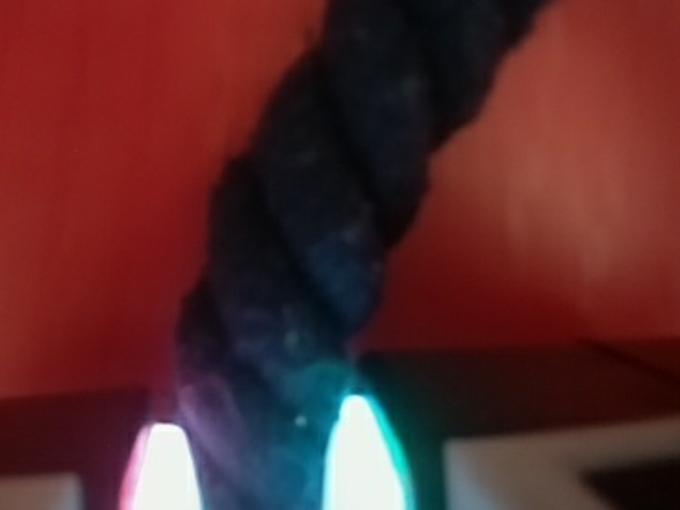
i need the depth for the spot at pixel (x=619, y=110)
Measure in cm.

7.3cm

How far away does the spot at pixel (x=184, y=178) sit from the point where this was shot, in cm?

7.1cm

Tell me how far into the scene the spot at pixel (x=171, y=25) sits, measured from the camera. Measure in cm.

6.8cm

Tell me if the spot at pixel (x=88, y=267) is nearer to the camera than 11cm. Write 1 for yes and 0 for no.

1

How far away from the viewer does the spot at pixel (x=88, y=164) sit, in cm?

7.0cm

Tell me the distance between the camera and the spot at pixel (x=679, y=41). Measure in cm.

7.1cm

